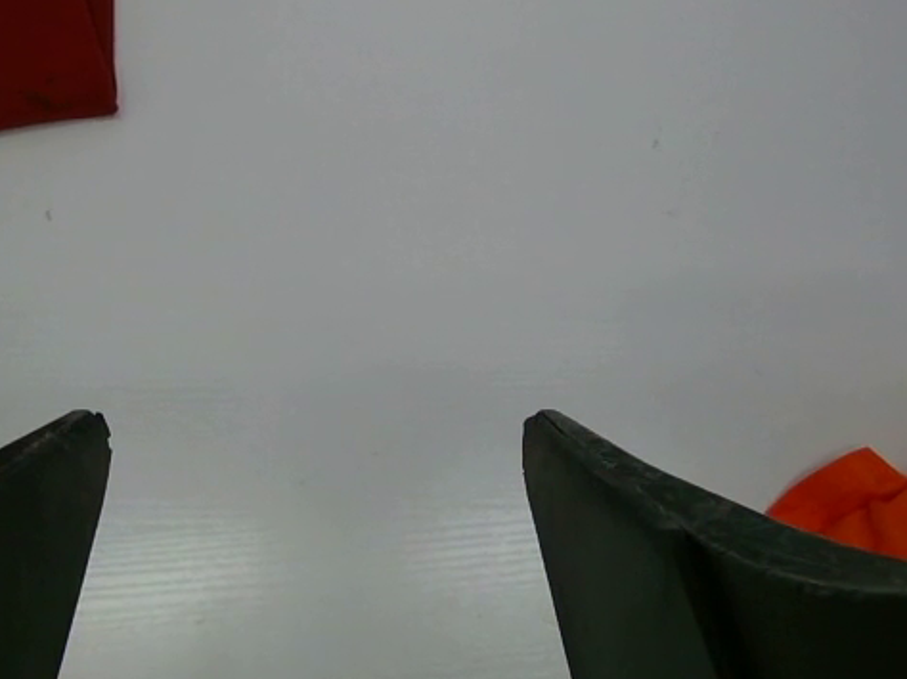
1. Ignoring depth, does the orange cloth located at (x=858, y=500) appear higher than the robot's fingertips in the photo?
No.
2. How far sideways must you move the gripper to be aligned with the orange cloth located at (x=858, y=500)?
Approximately 26.4cm to the right.
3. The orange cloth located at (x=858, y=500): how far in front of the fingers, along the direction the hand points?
About 9.1cm, forward only.
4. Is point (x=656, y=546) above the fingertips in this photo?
No.
